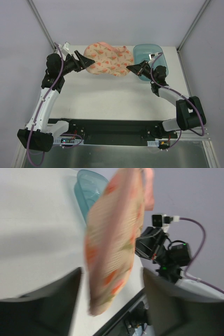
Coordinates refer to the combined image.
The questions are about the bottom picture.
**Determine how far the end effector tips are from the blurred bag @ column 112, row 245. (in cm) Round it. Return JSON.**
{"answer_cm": 5}

